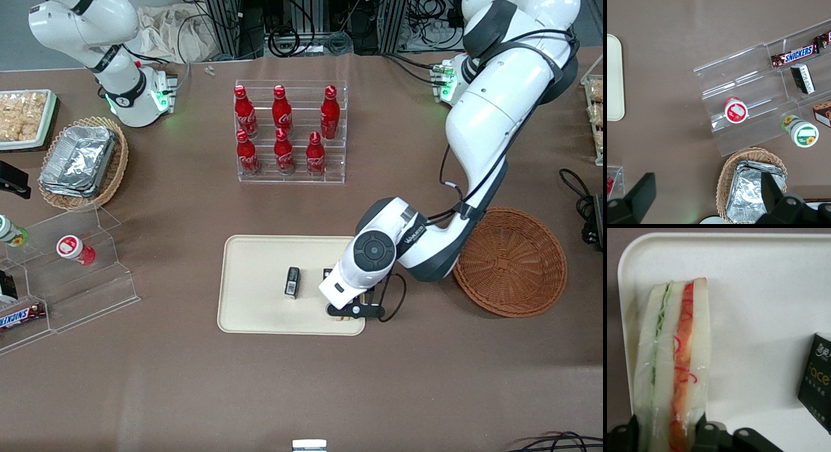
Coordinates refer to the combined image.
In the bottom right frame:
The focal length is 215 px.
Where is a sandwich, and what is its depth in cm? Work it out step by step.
Position in the image: (671, 373)
Edge pixels: (636, 363), (708, 370)
Apparent size = √((708 - 636)² + (370 - 363)²) = 72 px
Actual size ≈ 4.4 cm
Depth = focal length · actual size / apparent size = 215 · 4.4 / 72 = 13.1 cm
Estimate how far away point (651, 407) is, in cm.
11.7
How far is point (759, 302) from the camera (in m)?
0.200
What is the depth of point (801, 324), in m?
0.207
